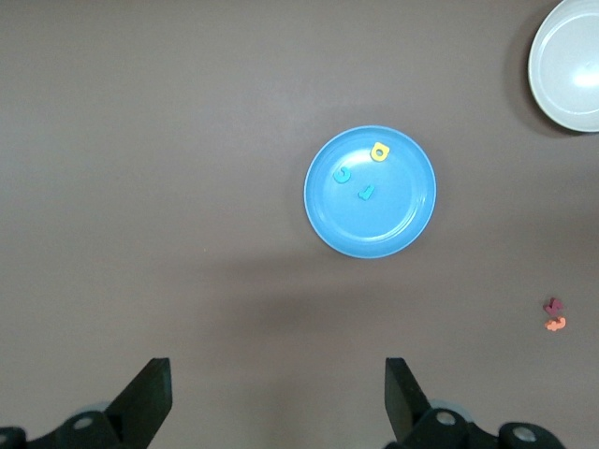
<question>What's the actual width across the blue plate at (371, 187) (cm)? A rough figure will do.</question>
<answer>20</answer>
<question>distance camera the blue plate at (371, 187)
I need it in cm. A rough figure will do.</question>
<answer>55</answer>
